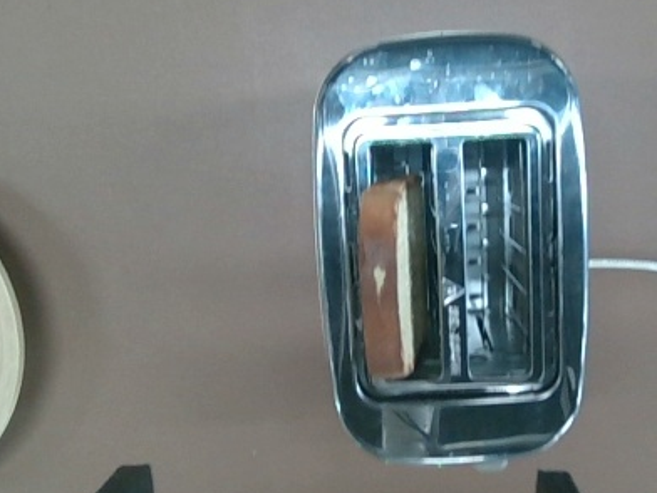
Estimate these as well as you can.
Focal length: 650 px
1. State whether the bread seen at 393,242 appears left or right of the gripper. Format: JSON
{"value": "right"}
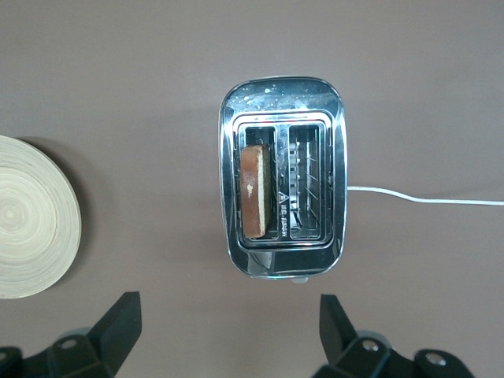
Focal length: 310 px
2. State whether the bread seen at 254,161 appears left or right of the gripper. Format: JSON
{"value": "right"}
